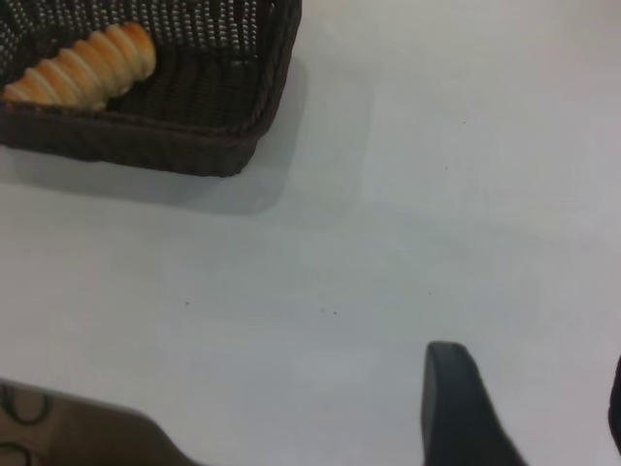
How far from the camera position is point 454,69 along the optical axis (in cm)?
59.8

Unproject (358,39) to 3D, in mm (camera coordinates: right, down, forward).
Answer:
(56, -208, 621)

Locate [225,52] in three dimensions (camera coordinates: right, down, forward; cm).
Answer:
(-7.8, -18.2, 58.4)

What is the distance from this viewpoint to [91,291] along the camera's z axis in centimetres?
47.9

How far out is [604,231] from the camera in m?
0.501

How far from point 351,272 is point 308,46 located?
0.266 meters

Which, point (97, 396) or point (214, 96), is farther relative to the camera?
point (214, 96)

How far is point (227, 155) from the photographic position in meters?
0.453

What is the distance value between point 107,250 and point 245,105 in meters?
0.188

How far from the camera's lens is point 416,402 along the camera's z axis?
43.1 centimetres

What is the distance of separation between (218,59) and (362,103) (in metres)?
0.150

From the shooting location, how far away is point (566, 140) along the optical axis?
55.0 cm

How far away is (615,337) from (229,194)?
33.2 cm

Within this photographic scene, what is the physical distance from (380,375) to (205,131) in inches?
8.71

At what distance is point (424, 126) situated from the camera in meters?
0.561

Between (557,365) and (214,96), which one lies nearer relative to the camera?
(557,365)

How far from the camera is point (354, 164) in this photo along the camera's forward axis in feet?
1.772

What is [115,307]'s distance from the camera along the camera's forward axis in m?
0.472

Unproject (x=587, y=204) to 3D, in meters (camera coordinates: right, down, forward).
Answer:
(0.244, -0.029, 0.514)

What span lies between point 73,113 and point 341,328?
10.22 inches

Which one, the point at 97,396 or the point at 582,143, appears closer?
the point at 97,396
